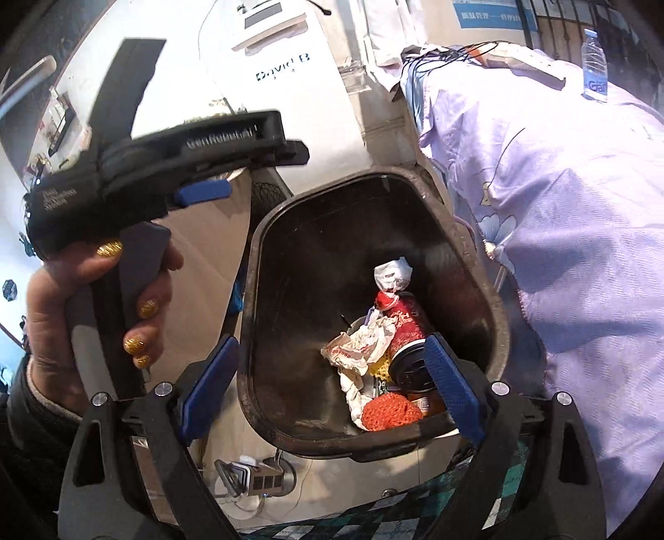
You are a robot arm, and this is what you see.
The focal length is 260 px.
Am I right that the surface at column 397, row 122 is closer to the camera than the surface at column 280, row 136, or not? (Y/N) N
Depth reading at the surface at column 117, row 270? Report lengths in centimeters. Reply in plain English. The distance from the camera to the surface at column 117, row 270 is 9.4 centimeters.
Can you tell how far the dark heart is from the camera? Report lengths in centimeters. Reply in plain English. I can't find the dark heart in this picture.
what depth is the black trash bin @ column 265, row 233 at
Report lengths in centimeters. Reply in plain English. The black trash bin @ column 265, row 233 appears at a camera distance of 31.2 centimeters.
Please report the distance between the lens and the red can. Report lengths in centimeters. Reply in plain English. The distance from the camera to the red can is 36.3 centimeters.
